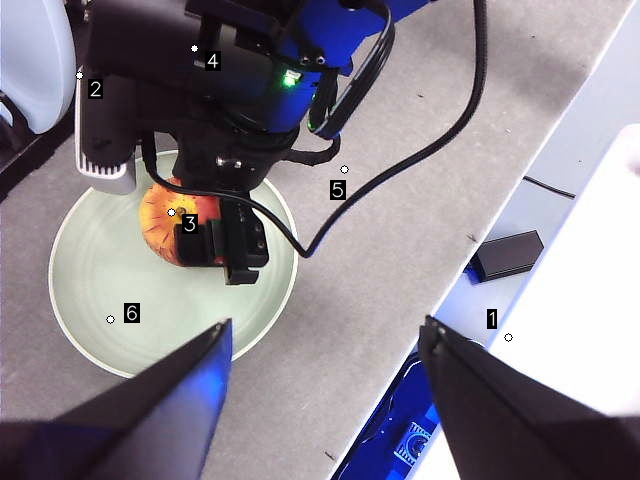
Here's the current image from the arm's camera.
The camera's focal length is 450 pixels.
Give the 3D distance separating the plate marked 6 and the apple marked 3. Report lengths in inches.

4.6 inches

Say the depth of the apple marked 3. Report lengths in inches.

13.4 inches

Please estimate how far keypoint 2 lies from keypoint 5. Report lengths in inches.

10.1 inches

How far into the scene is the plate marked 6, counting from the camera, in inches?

15.1 inches

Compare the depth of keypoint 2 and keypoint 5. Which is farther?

keypoint 5

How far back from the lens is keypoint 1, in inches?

14.4 inches

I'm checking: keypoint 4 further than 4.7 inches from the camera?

yes

